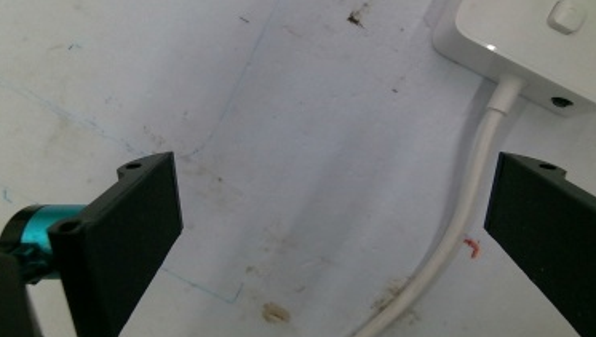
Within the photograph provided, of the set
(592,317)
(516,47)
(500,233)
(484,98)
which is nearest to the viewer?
(592,317)

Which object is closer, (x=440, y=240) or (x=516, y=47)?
(x=516, y=47)

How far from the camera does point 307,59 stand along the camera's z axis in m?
0.182

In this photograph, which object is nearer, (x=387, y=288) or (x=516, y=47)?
(x=516, y=47)

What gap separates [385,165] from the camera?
18.3 centimetres

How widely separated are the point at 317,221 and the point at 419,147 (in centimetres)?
6.7

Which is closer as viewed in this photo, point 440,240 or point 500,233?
point 500,233

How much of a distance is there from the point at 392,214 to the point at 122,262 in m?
0.141

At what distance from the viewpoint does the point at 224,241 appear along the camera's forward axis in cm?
19.1

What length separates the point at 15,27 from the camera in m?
0.189

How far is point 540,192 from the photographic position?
8.3 centimetres

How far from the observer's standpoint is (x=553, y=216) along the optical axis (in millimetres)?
79

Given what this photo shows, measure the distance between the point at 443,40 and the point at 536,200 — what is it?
107 millimetres

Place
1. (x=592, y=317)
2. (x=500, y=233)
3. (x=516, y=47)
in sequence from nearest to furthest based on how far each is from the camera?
1. (x=592, y=317)
2. (x=500, y=233)
3. (x=516, y=47)

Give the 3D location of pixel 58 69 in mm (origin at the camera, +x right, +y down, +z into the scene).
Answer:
(-131, -54, 189)

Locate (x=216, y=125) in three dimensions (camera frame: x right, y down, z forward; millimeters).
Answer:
(-44, -23, 187)

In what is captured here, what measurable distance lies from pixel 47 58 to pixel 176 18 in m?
0.076

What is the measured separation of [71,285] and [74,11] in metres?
0.180

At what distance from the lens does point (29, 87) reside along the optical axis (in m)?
0.191

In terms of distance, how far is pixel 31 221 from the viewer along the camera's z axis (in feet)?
0.242

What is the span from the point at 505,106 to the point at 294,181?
0.358ft

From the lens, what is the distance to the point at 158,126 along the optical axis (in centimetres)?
18.9

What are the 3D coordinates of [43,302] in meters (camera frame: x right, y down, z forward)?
(-0.145, 0.077, 0.199)
